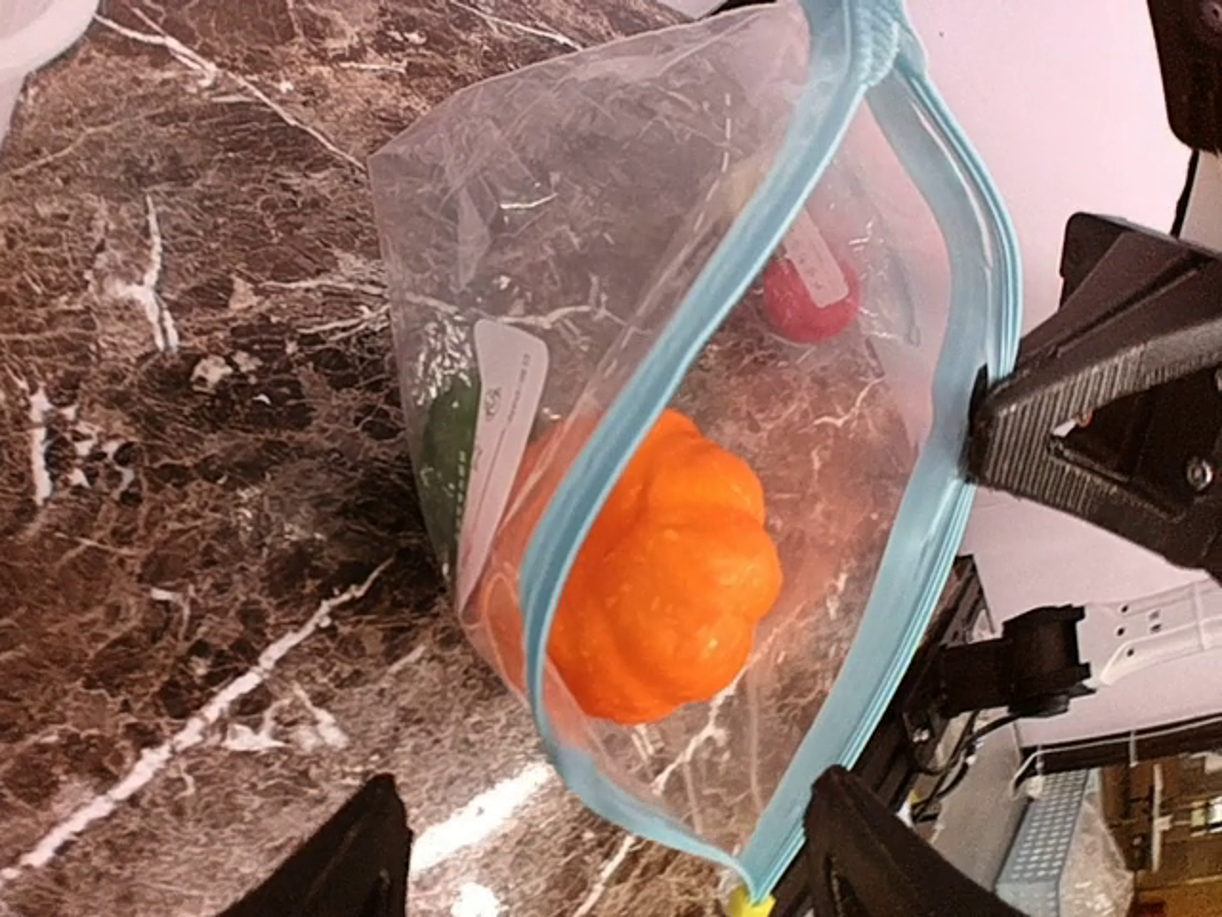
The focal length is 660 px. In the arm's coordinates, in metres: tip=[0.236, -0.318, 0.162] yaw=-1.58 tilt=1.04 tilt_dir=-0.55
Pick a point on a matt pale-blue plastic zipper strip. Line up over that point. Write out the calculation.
Matt pale-blue plastic zipper strip: pixel (812, 138)
Where the gripper would land: (610, 808)
Error right in the picture ≈ -0.022 m (as if seen from straight overhead; perspective puts the point's pixel right of the landing spot)
Error up in the picture ≈ 0.072 m
Picture right, in the arm's axes = (cos(yaw), sin(yaw)) = (cos(-1.58), sin(-1.58)) = (-0.009, -1.000)
Picture up, in the arm's axes = (-sin(yaw), cos(yaw)) = (1.000, -0.009)
Move = error right × picture right + error up × picture up = -0.022 × (-0.009, -1.000) + 0.072 × (1.000, -0.009) = (0.072, 0.021) m
Goal = tip + move = (0.236, -0.318) + (0.072, 0.021) = (0.308, -0.297) m
Distance to move = √(0.072² + 0.021²) = 0.075 m
Lined up to begin with (within 0.02 m)? 0.075 ≥ 0.02, so no
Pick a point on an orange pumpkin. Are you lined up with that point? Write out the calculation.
Orange pumpkin: pixel (673, 583)
Where the gripper would land: (610, 808)
Error right in the picture ≈ 0.028 m
Error up in the picture ≈ 0.042 m
Picture right, in the arm's axes = (cos(yaw), sin(yaw)) = (cos(-1.58), sin(-1.58)) = (-0.009, -1.000)
Picture up, in the arm's axes = (-sin(yaw), cos(yaw)) = (1.000, -0.009)
Move = error right × picture right + error up × picture up = 0.028 × (-0.009, -1.000) + 0.042 × (1.000, -0.009) = (0.042, -0.028) m
Goal = tip + move = (0.236, -0.318) + (0.042, -0.028) = (0.278, -0.346) m
Distance to move = √(0.042² + (-0.028)²) = 0.050 m
Lined up (within 0.02 m)? 0.050 ≥ 0.02, so no
